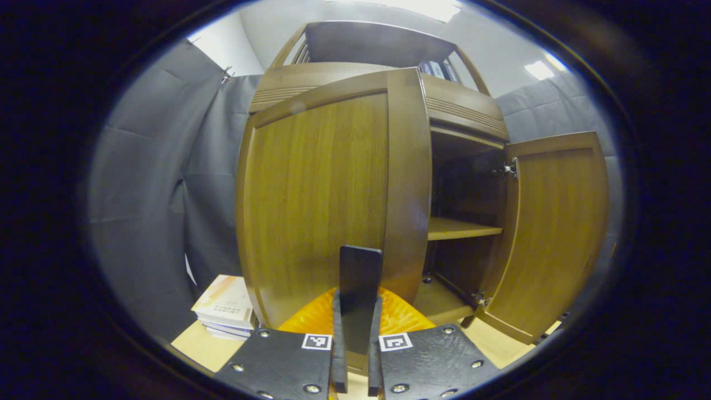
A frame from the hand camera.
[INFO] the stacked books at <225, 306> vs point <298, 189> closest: point <298, 189>
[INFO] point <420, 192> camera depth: 14.0 centimeters
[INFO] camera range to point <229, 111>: 67.8 centimeters
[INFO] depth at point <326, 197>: 17.7 centimeters
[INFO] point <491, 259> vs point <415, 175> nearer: point <415, 175>
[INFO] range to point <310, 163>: 18.5 centimeters
